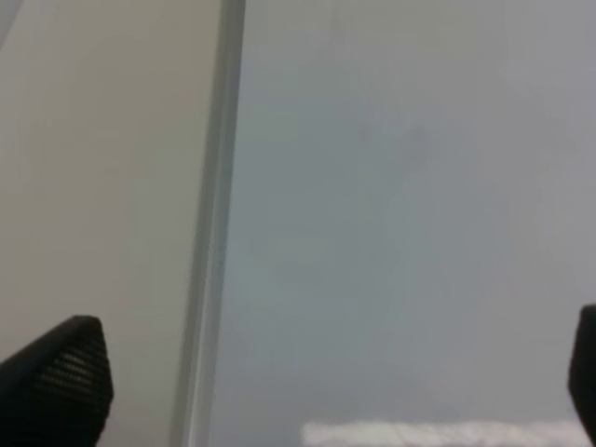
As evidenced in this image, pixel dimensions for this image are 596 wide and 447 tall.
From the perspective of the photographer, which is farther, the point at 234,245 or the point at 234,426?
the point at 234,245

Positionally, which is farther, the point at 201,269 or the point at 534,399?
the point at 201,269

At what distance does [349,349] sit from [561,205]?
187mm

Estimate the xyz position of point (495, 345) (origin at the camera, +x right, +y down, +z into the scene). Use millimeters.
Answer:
(118, 74, 338)

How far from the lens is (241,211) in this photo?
416 millimetres

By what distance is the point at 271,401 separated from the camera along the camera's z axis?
12.79 inches

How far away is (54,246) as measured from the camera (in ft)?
1.337

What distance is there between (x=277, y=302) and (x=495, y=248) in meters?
0.150

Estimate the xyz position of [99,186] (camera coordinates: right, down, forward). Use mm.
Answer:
(-153, -26, 441)

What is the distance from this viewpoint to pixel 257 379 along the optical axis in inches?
13.14

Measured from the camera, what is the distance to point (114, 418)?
0.325m

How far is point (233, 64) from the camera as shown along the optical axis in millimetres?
530

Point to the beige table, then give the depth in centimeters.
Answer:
(93,140), 47.5 centimeters

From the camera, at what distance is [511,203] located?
406 mm

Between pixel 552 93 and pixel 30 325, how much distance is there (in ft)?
1.427

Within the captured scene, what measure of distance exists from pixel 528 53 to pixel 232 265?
1.096 ft

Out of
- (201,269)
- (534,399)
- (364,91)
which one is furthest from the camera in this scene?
(364,91)

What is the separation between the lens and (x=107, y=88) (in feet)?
1.701
